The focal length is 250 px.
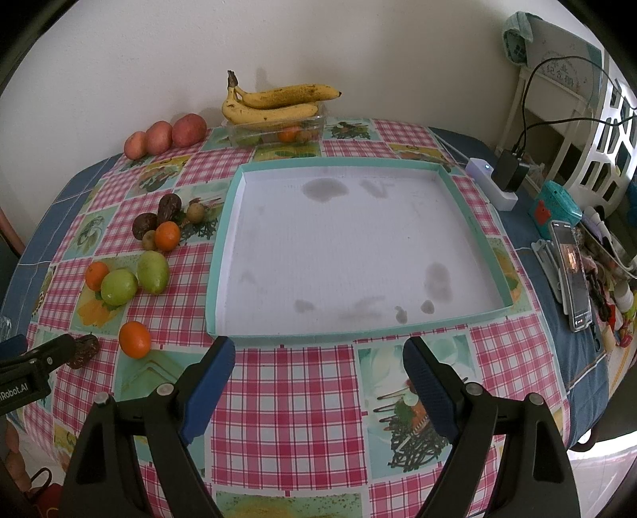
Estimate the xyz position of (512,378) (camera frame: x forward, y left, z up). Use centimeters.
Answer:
(17.1, -19.8, -10.6)

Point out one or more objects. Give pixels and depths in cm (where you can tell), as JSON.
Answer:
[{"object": "teal-rimmed white tray", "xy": [223, 235], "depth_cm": 24.1}, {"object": "phone", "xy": [571, 275]}]

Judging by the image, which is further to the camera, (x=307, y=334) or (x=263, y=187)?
(x=263, y=187)

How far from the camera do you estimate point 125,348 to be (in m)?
0.166

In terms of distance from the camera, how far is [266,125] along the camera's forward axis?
33.9cm

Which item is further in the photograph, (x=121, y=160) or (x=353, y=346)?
(x=121, y=160)

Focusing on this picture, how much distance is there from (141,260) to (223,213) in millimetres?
105

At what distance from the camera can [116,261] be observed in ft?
0.824

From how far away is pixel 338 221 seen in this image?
0.273 metres

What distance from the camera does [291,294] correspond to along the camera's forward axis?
0.736ft

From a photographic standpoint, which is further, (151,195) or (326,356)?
(151,195)

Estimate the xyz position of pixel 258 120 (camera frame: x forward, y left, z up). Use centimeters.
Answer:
(33.3, 9.6, 24.9)

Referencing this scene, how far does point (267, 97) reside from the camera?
34.2 centimetres

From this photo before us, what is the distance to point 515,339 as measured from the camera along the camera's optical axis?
0.195 metres

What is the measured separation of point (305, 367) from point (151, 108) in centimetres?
65.5

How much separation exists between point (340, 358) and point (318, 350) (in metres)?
0.020

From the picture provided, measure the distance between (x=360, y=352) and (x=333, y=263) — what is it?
0.092 metres

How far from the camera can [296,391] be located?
178mm
